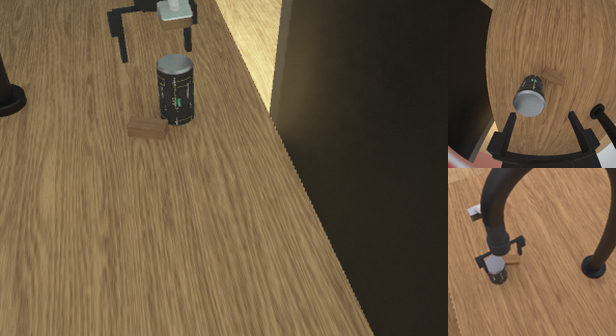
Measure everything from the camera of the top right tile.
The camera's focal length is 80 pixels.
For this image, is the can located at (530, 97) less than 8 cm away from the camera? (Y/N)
N.
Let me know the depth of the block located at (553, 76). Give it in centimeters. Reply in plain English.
From the viewpoint of this photo, the block located at (553, 76) is 22 cm away.
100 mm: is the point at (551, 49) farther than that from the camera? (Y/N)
Y.
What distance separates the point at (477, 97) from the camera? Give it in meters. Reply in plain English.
The point at (477, 97) sits 0.55 m from the camera.
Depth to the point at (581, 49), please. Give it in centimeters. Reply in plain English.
The point at (581, 49) appears at a camera distance of 21 cm.
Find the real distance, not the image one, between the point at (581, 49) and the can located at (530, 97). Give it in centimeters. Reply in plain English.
The distance of the point at (581, 49) from the can located at (530, 97) is about 23 cm.
